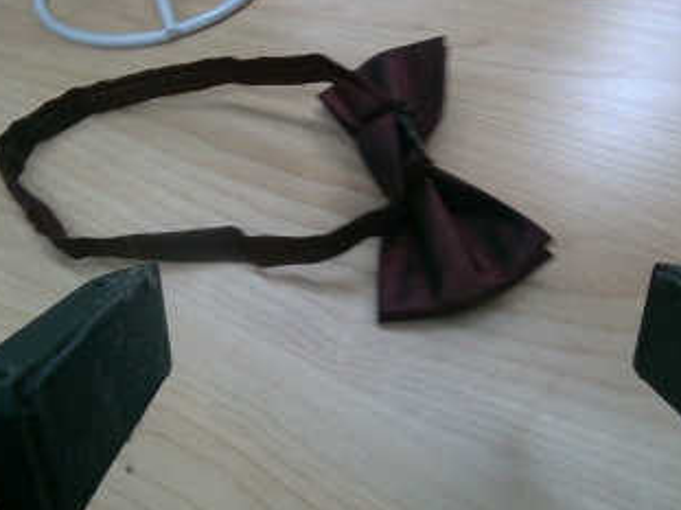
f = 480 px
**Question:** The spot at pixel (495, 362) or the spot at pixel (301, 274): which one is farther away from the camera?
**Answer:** spot at pixel (301, 274)

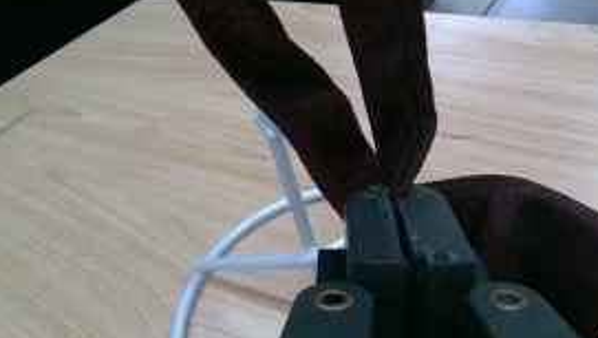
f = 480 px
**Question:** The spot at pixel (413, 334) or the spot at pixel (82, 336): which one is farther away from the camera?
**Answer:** spot at pixel (82, 336)

